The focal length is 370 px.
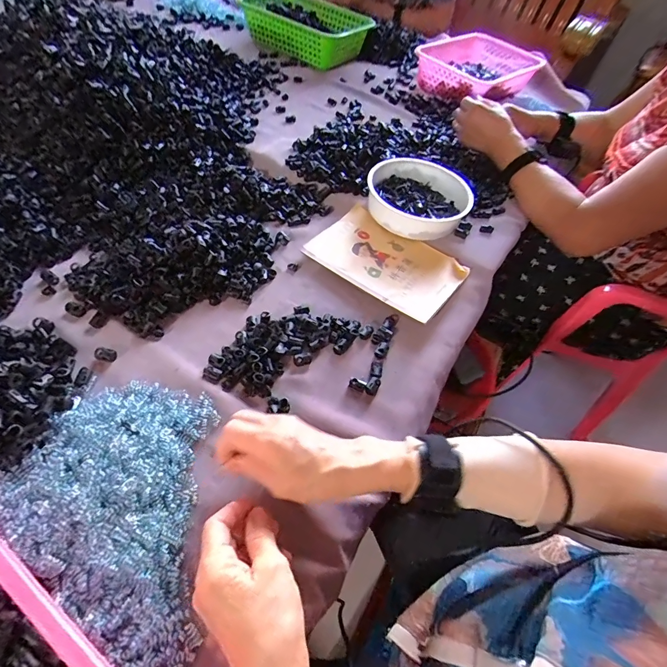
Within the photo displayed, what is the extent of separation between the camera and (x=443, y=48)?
97.9 centimetres

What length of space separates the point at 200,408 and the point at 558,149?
2.940 feet

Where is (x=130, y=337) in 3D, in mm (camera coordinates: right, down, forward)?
(-233, 5, 430)

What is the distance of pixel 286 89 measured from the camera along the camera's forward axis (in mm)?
812

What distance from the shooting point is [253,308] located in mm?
476

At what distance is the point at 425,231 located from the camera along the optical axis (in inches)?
21.96

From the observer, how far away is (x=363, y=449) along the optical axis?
318mm

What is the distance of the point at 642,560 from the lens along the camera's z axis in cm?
23.4

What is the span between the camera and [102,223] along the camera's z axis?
51.8 cm

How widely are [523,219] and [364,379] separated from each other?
1.439 feet

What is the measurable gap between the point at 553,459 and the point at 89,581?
0.38 meters

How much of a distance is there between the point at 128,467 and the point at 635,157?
83.5cm

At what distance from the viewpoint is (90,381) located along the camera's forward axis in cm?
39.2

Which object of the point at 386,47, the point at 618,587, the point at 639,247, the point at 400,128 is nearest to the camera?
the point at 618,587

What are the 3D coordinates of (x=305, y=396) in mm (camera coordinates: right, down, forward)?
(-31, 70, 417)

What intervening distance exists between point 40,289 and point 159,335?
0.525 ft

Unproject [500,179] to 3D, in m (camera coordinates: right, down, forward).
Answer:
(0.303, -0.280, 0.680)

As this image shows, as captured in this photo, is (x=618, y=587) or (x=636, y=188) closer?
(x=618, y=587)

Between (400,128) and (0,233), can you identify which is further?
(400,128)

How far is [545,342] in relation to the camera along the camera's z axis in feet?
2.57

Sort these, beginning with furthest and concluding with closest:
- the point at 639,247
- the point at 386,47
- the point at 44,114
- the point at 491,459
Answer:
the point at 386,47
the point at 639,247
the point at 44,114
the point at 491,459

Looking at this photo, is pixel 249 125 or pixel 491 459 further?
pixel 249 125

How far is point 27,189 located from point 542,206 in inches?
30.74
